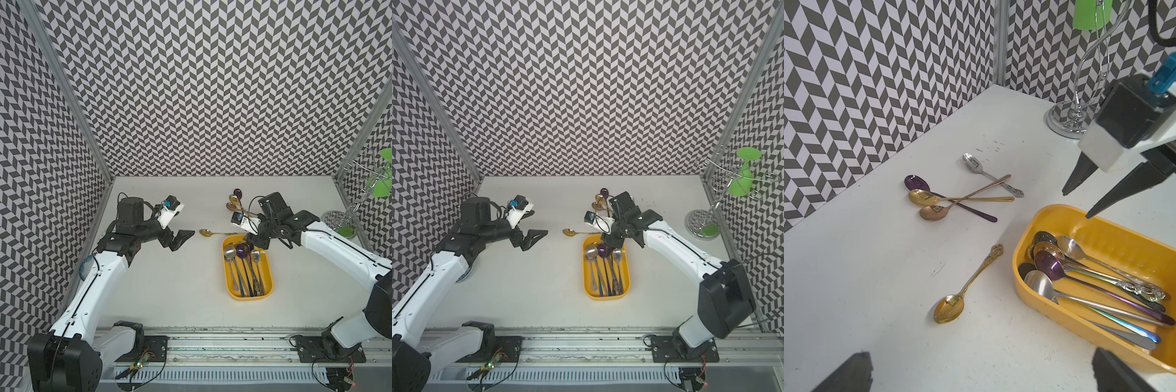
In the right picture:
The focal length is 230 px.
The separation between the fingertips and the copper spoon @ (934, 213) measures 36 centimeters.
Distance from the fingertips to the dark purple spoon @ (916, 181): 43 centimeters.
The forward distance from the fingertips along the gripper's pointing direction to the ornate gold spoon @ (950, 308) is 19 centimeters.
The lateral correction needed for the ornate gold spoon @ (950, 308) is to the left.
